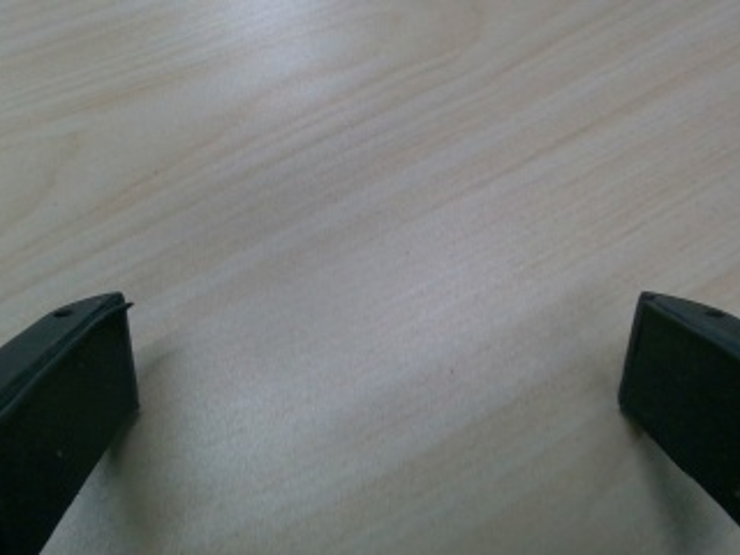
1. Of the surface at column 102, row 509 and the surface at column 290, row 209, is the latter farther from the camera?
yep
2. Depth estimate for the surface at column 12, row 38, please.
about 140 mm
3. What's the distance to the surface at column 306, row 54 from the camera position?
about 143 mm
4. Give me the depth of the surface at column 5, row 119.
about 127 mm
5. I'm wondering how far the surface at column 5, row 119 is from the surface at column 290, row 209.
about 84 mm
6. Report the depth value at the surface at column 650, row 234.
about 123 mm
